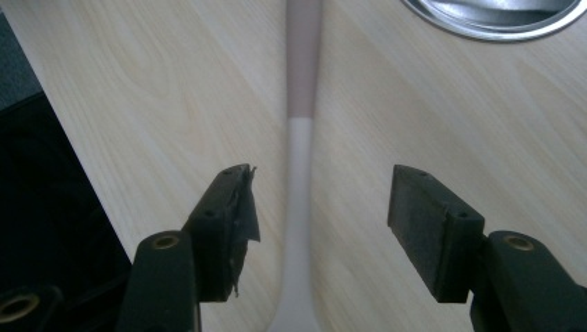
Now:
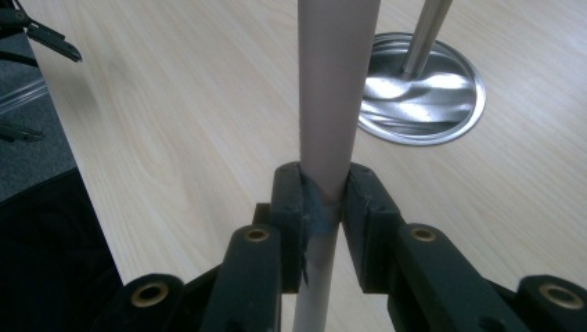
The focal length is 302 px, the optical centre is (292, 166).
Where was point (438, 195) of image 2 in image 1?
[527, 110]
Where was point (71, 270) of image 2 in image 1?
[57, 205]
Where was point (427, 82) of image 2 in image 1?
out of view
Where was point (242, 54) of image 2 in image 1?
out of view
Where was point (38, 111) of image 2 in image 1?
[9, 28]
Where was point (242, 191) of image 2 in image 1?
[261, 104]
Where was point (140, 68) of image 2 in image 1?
out of view
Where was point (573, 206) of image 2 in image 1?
out of view
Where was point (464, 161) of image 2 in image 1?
[567, 63]
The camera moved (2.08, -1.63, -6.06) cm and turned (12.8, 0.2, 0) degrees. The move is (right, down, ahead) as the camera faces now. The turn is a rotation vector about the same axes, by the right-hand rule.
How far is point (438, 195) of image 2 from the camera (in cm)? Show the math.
Match in image 1: (527, 110)
Lens distortion: small
Without the rotation = (527, 110) rotated by (-12.8, -0.2, 0) degrees = (522, 178)
Shift in x = 522 - 438 = 84 px
Pixels from centre = 522 - 292 = 230 px
Depth = (focal length × move right - pixels from centre × move ahead) / shift = (302 × 2.08 - 230 × (-6.06)) / 84 = (628.16 - (-1393.8)) / 84 = 2021.96 / 84 = 24.1 cm
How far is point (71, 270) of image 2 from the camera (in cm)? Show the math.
Match in image 1: (57, 205)
Lens distortion: small
Without the rotation = (57, 205) rotated by (-12.8, -0.2, 0) degrees = (42, 277)
Shift in x = 42 - 71 = -29 px
Pixels from centre = 42 - 292 = -250 px
Depth = (focal length × move right - pixels from centre × move ahead) / shift = (302 × 2.08 - (-250) × (-6.06)) / (-29) = (628.16 - 1515) / (-29) = -886.84 / (-29) = 30.6 cm
